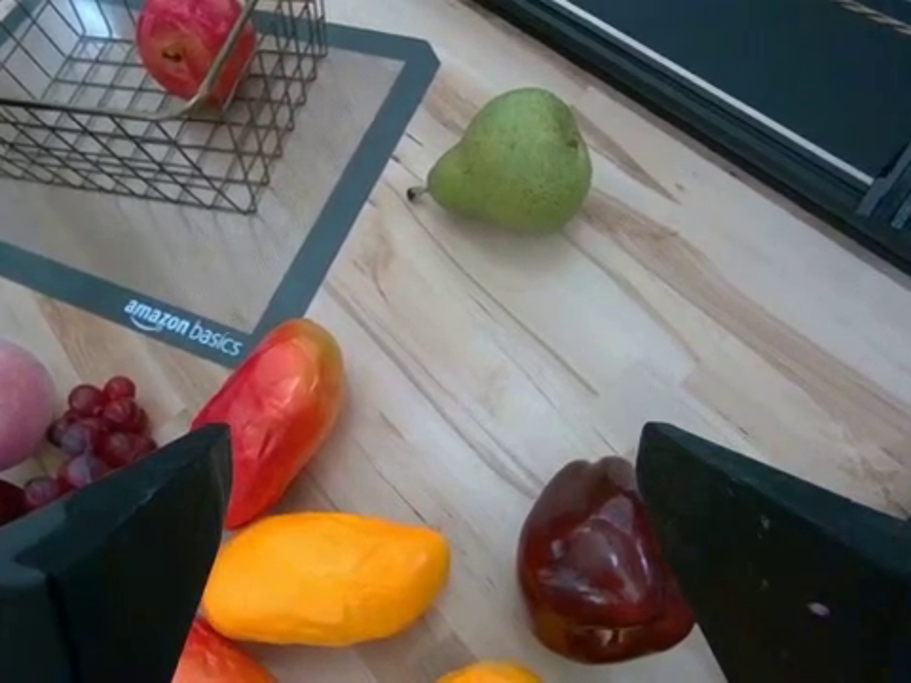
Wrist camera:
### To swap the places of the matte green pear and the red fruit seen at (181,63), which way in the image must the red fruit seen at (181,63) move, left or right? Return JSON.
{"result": "right"}

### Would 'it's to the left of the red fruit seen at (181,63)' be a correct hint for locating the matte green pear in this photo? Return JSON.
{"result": "no"}

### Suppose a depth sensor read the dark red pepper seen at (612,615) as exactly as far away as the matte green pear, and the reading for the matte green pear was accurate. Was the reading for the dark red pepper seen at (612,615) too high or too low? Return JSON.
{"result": "too high"}

